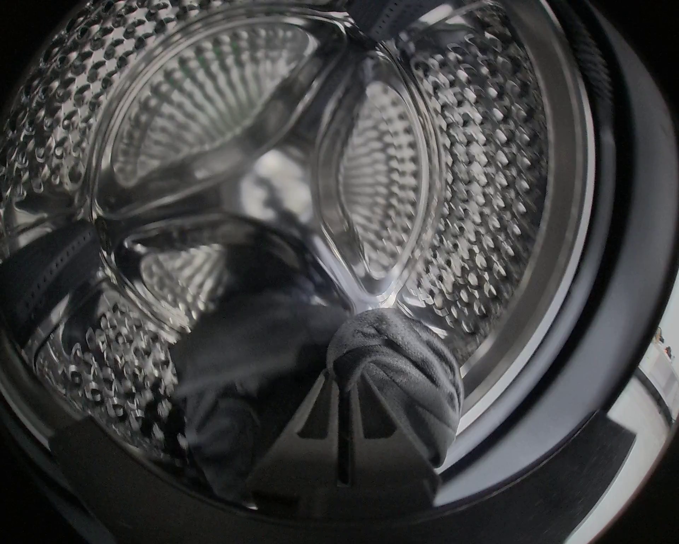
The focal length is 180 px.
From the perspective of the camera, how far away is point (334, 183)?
8.15 inches

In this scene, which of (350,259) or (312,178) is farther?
(350,259)

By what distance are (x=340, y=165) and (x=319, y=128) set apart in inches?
1.98

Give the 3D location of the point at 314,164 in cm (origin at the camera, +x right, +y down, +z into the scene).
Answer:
(-2.9, -12.0, 18.8)

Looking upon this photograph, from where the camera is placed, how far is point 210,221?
6.95 inches

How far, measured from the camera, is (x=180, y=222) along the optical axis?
0.165 meters

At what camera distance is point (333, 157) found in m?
0.193

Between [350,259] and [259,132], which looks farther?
[350,259]

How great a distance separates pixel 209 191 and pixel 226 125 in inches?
2.85

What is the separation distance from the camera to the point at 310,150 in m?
0.179

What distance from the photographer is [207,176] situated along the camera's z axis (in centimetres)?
15.4

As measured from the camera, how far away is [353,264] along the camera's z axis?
27.1 centimetres

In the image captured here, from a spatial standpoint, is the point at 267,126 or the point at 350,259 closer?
the point at 267,126

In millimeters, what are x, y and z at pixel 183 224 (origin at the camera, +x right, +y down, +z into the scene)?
(-180, -54, 167)

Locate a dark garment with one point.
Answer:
(403, 374)

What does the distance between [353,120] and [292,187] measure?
0.375ft

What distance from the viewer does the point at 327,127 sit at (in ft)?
0.586
